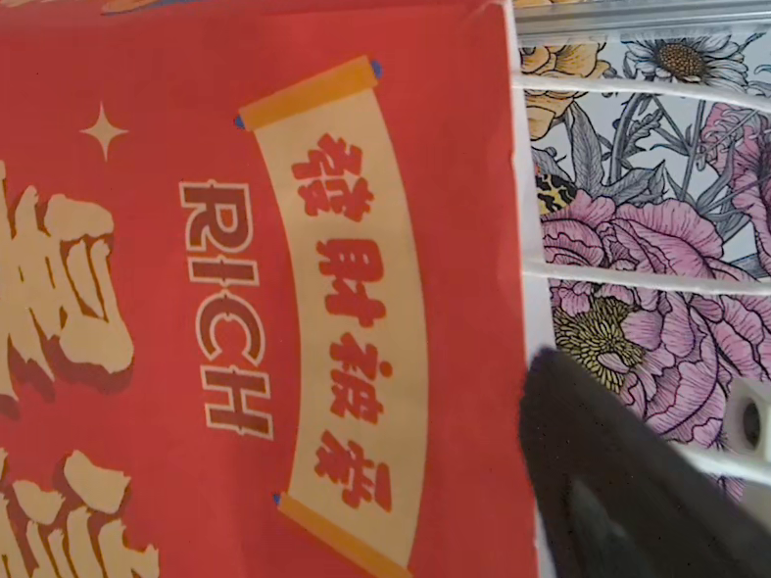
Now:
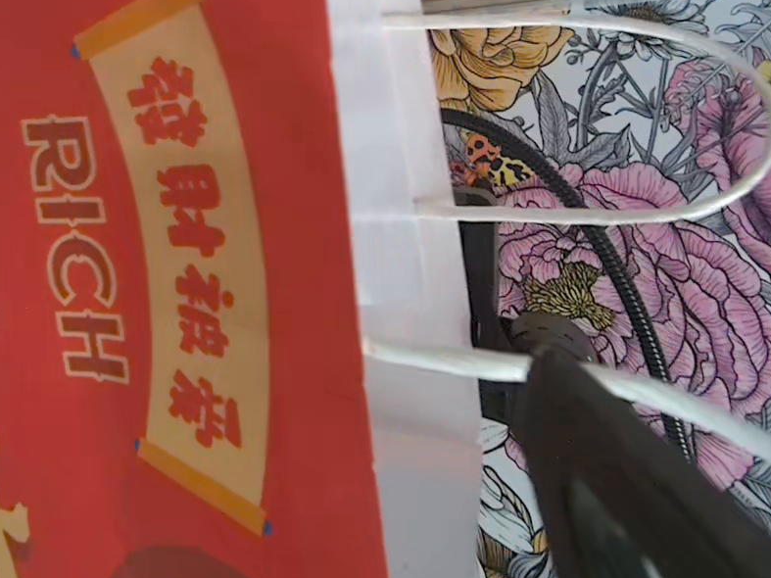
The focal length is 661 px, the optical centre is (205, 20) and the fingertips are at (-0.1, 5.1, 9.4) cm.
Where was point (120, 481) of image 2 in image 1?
[255, 531]
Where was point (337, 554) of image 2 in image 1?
out of view
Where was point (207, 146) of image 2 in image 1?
[372, 222]
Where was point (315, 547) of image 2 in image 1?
out of view
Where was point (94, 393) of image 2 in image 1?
[234, 445]
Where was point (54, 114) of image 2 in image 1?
[213, 179]
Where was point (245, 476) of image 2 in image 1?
[392, 539]
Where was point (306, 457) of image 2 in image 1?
[459, 526]
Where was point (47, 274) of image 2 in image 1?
[194, 330]
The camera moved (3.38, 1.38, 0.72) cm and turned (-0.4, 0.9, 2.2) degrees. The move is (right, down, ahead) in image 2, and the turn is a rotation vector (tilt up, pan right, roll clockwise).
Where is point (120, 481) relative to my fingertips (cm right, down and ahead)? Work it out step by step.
In image 1: (255, 531)
Lens distortion: small
Without the rotation = (255, 531) rotated by (0.4, -0.9, -2.2) degrees = (264, 521)
Shift in x = 264 - 120 = 144 px
Pixels from centre = 264 - 205 = 59 px
Depth = (focal length · move right - pixels from centre · move ahead) / shift = (661 · 3.38 - 59 · 0.72) / 144 = (2234.18 - 42.48) / 144 = 2191.7 / 144 = 15.2 cm
Right of the camera ≈ -2.0 cm
Down from the camera ≈ 9.9 cm
From the fingertips = (right, down, depth) - fingertips = (-2.0, 9.9, 15.2) - (-0.1, 5.1, 9.4) = (-1.9, 4.8, 5.8) cm
Would closing now pinch that exact spot? no
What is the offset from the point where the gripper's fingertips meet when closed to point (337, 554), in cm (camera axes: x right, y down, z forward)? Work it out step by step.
In image 1: out of view, so can't triangulate
Depth ≈ 12.8 cm
Right of the camera ≈ 2.6 cm
Down from the camera ≈ 9.7 cm
From the fingertips = (right, down, depth) - fingertips = (2.6, 9.7, 12.8) - (-0.1, 5.1, 9.4) = (2.7, 4.6, 3.4) cm
Would closing now pinch that exact spot? no
